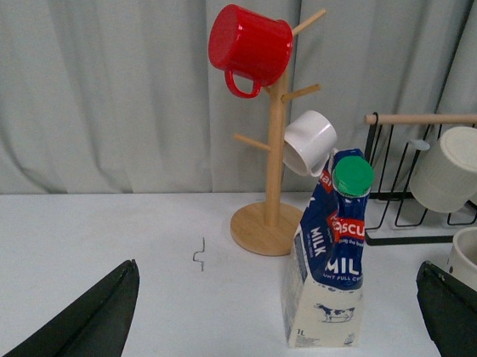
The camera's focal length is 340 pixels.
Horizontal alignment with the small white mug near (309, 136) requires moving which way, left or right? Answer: right
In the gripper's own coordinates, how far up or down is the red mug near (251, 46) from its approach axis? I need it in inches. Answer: 1.1 inches up
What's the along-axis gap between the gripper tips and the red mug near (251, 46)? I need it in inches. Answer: about 11.3 inches
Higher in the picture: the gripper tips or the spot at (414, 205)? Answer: the spot at (414, 205)
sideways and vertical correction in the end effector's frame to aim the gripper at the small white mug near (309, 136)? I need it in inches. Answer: 3.3 inches right, 3.5 inches down
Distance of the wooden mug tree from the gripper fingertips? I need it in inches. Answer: about 16.4 inches
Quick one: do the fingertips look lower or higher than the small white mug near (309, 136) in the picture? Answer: lower
